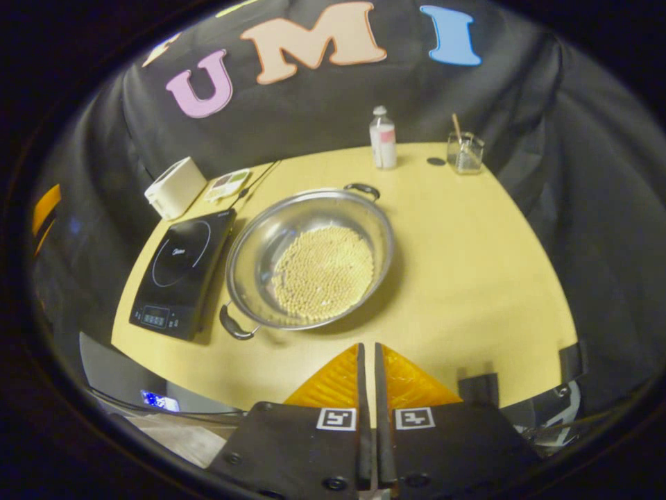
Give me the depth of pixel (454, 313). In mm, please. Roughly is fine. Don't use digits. Two hundred seventy-six millimetres.
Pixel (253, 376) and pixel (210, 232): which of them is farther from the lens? Pixel (210, 232).
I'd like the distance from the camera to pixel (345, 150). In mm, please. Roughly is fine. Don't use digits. Six hundred seventy-seven millimetres.
